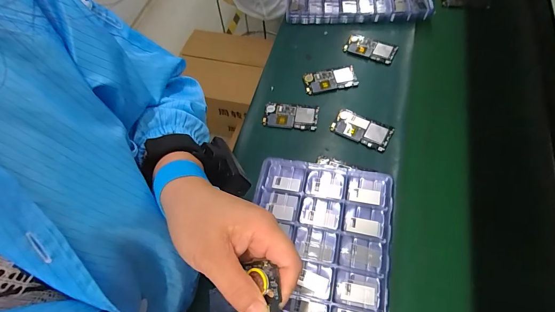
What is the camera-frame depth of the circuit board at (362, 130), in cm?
64.6
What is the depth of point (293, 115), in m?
0.674
